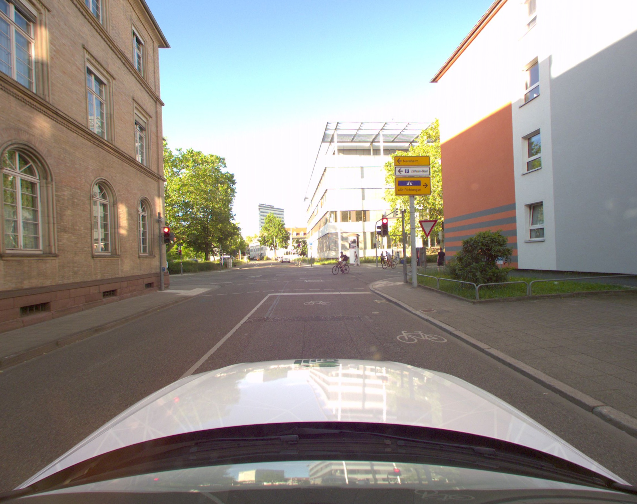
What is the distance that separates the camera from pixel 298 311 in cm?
762

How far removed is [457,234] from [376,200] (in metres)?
33.2

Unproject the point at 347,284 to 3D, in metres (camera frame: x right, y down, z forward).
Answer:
(1.51, 1.69, 14.35)

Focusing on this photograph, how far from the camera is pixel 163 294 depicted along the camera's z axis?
12642 mm

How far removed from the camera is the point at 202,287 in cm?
1600

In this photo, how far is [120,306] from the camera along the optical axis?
913 centimetres

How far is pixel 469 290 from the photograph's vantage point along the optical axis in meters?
8.75

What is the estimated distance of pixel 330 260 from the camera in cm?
4425

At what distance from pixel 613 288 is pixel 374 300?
650 centimetres

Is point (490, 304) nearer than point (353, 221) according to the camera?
Yes

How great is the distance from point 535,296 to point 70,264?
13670 mm

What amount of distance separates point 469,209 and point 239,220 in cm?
5641

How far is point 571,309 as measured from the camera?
247 inches

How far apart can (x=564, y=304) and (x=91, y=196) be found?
1436 cm

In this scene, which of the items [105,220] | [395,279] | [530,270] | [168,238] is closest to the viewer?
[105,220]

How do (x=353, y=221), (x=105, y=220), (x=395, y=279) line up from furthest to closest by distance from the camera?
(x=353, y=221) > (x=395, y=279) > (x=105, y=220)

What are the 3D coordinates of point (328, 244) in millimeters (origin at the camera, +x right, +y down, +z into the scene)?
(1669, -1248, 48460)

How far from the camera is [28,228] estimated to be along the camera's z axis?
7297 millimetres

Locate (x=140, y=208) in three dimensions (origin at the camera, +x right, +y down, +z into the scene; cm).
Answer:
(-876, -213, 1331)

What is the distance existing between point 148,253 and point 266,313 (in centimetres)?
934

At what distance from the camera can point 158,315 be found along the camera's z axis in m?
8.31

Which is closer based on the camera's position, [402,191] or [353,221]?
[402,191]
